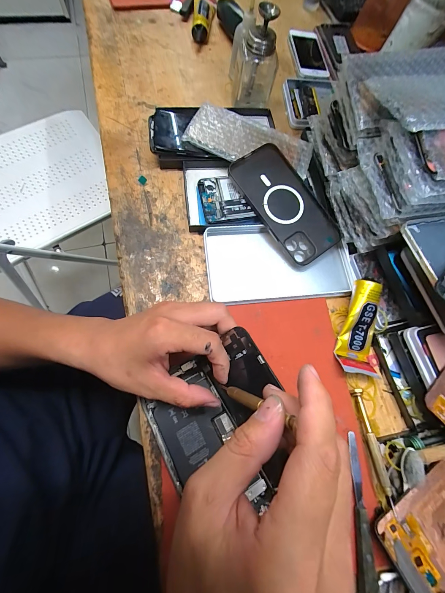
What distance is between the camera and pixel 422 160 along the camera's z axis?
224 mm

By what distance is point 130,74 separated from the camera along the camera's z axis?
407 mm

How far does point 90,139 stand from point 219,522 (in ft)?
2.774

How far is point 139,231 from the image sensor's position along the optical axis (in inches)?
12.92

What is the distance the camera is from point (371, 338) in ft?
1.018

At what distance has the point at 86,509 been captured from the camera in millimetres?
354

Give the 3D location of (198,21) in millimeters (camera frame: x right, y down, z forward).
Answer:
(-40, -465, 414)

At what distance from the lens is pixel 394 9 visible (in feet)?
1.450

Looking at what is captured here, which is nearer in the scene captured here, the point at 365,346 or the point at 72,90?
the point at 365,346

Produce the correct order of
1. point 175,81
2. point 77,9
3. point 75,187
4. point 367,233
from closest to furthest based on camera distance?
point 367,233, point 175,81, point 75,187, point 77,9

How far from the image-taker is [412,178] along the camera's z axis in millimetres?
230

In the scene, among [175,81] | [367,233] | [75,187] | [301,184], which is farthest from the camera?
[75,187]

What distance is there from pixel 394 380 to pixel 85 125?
2.957 ft

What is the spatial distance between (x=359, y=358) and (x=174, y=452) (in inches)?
8.85

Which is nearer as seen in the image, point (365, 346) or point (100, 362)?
point (100, 362)

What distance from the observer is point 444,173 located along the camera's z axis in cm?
21.6

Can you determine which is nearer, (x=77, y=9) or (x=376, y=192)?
(x=376, y=192)

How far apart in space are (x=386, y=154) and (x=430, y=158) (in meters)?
0.045

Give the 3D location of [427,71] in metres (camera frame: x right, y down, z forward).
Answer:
(0.209, -0.230, 0.254)

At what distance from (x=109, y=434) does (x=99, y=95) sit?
0.532 meters

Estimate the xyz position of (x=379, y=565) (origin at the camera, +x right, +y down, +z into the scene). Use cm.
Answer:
(14.2, 24.2, 25.2)

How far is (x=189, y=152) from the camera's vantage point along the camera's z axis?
348mm

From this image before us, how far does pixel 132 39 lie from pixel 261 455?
0.616 metres
